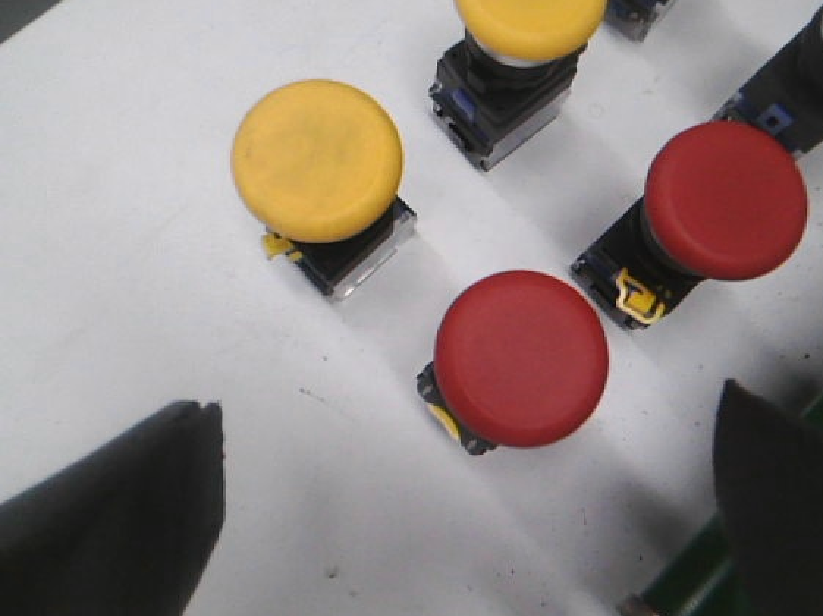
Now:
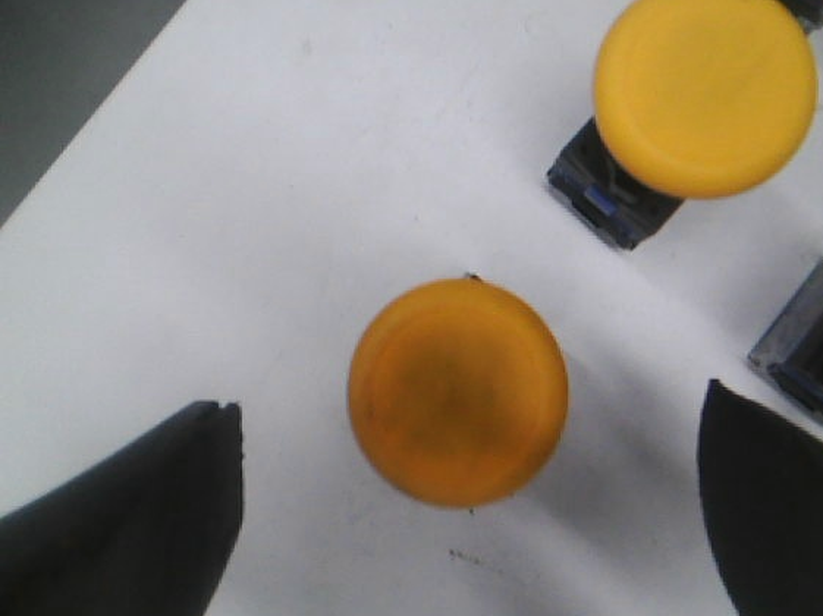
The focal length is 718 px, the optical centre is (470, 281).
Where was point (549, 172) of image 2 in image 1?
[431, 89]
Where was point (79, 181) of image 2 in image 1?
[42, 45]
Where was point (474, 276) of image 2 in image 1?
hidden
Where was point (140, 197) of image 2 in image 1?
[91, 66]
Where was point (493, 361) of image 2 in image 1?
[349, 136]
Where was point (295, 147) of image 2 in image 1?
[231, 50]
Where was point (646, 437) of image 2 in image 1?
hidden
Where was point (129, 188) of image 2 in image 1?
[83, 58]
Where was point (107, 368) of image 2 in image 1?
[29, 197]
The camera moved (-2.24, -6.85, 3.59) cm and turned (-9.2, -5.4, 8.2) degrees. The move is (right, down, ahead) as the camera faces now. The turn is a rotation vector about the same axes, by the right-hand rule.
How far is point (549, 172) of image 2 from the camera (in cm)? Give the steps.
Same point in image 1: (431, 89)
Lens distortion: small
With the camera's turn undone = (431, 89) rotated by (9.2, 5.4, -8.2) degrees = (461, -37)
Disparity in y = -37 - 172 = -209 px
Pixels from centre = -37 - 281 = -318 px
Depth = (focal length · move down - pixels from centre · move ahead) / disparity = (718 · (-6.85) - (-318) · 3.59) / (-209) = (-4918.3 - (-1141.62)) / (-209) = -3776.68 / (-209) = 18.1 cm
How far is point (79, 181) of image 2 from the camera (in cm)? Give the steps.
Same point in image 1: (42, 45)
Lens distortion: small
With the camera's turn undone = (42, 45) rotated by (9.2, 5.4, -8.2) degrees = (70, -13)
Disparity in y = -13 - 181 = -194 px
Pixels from centre = -13 - 281 = -294 px
Depth = (focal length · move down - pixels from centre · move ahead) / disparity = (718 · (-6.85) - (-294) · 3.59) / (-194) = (-4918.3 - (-1055.46)) / (-194) = -3862.84 / (-194) = 19.9 cm
